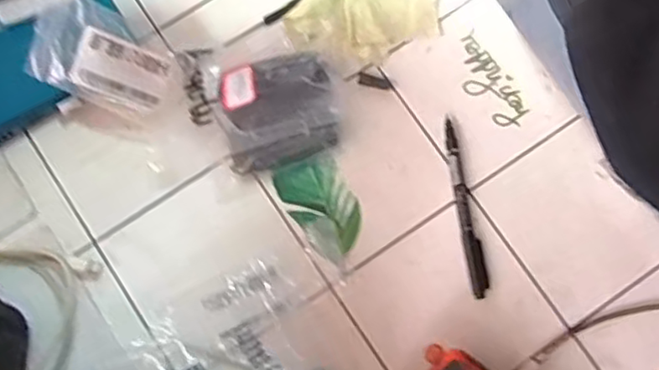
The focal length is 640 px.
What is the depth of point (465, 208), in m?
0.447
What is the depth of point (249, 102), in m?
0.437
